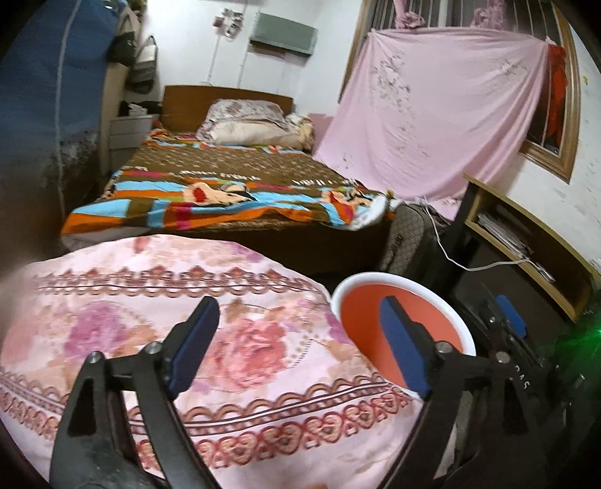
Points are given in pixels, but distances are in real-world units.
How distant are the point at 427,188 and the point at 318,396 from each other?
1.178m

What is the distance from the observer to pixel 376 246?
0.907 metres

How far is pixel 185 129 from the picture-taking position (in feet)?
6.448

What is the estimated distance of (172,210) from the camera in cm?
55.3

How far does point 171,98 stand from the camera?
1.753 metres

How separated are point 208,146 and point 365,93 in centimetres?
124.3

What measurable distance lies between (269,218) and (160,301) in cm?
49.8

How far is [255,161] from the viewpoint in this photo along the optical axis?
137.6cm

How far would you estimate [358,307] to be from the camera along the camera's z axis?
41.2 centimetres

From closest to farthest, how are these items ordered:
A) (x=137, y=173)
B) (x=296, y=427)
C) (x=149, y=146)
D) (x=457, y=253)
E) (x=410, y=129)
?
(x=296, y=427) → (x=457, y=253) → (x=137, y=173) → (x=410, y=129) → (x=149, y=146)

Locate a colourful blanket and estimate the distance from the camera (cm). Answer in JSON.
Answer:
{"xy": [232, 188], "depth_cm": 89.1}

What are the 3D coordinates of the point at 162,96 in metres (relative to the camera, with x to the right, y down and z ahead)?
(-1.358, -1.449, 1.720)

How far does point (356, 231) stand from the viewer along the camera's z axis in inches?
31.94

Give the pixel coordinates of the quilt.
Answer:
[169,324]

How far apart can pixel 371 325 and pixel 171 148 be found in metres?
1.649

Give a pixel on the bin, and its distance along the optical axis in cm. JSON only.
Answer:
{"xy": [339, 297], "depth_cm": 34.3}

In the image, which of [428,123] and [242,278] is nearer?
[242,278]

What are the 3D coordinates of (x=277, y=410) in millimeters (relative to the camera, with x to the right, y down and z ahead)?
(-15, 132, 143)

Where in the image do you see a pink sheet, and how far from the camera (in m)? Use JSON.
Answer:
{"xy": [432, 124], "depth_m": 0.981}

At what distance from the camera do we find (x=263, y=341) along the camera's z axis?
7.97 inches

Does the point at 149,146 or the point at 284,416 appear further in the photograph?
the point at 149,146
